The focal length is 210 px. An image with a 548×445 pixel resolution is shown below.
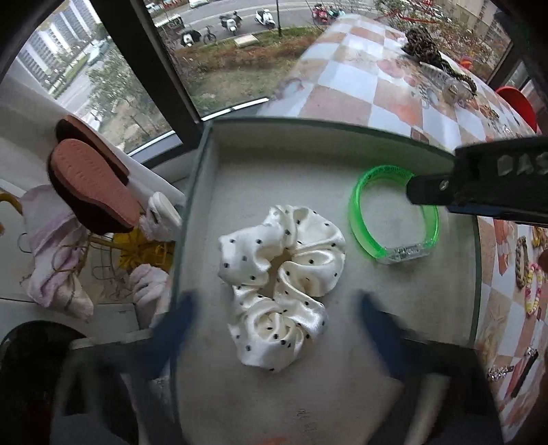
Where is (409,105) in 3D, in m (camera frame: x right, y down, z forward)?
(0.155, -0.149, 0.175)

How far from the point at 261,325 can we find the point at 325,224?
0.07m

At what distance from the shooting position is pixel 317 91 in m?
0.18

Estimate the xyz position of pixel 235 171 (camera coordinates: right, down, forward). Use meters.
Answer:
(-0.032, -0.048, 0.156)

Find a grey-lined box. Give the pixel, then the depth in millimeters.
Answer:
[308,136], 139 millimeters

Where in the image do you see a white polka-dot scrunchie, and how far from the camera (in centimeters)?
[281,284], 11.1 centimeters

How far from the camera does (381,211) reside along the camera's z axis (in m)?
0.14

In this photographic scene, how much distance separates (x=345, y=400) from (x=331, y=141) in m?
0.19

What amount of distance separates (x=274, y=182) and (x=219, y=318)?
0.344 ft

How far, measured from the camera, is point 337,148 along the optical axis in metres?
0.14

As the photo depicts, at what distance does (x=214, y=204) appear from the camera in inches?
5.97

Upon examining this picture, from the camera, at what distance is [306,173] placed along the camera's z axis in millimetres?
152

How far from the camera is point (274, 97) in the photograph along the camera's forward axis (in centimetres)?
19.0

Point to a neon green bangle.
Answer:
(393, 213)

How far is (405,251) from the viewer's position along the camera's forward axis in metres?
0.13

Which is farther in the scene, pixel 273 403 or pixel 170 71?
pixel 170 71

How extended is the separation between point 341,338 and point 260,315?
6.6 cm

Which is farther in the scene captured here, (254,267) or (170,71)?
(170,71)

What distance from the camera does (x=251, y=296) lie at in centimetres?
10.5

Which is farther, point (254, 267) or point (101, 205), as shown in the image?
point (101, 205)
